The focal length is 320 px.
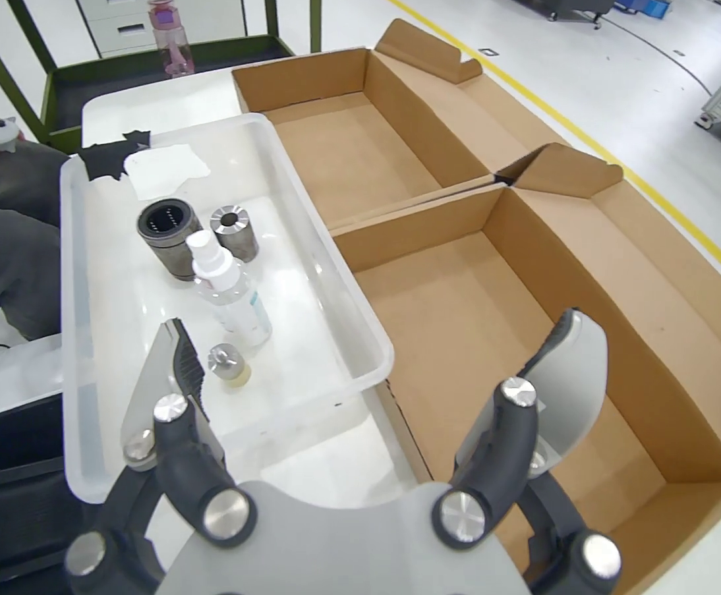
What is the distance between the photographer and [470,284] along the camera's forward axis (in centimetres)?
35.1

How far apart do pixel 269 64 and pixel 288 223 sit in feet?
0.835

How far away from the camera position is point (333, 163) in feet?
1.421

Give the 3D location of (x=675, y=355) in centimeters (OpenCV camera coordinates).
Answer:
(27.8, 5.1, 26.0)

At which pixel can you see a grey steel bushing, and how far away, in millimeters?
(235, 230), 307 millimeters

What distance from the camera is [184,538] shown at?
22.7cm

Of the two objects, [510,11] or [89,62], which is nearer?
[89,62]

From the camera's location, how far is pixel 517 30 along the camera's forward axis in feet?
7.961

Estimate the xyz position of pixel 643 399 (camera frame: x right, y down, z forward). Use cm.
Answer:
(25.1, 9.1, 26.5)

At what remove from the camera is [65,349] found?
0.192 m

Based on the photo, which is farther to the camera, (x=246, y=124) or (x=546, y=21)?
(x=546, y=21)

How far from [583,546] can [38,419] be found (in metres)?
0.738

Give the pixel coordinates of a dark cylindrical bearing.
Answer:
(164, 236)

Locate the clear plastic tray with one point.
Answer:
(317, 228)

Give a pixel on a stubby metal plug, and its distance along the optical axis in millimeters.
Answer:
[227, 362], 247 millimeters

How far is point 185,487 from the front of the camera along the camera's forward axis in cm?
6.5

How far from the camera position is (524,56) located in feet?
7.024

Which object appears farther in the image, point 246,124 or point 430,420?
point 246,124

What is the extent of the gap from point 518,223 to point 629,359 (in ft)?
0.551

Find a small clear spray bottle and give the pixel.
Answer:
(232, 285)

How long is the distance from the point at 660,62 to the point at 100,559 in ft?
14.259

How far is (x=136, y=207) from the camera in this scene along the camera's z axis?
1.115ft
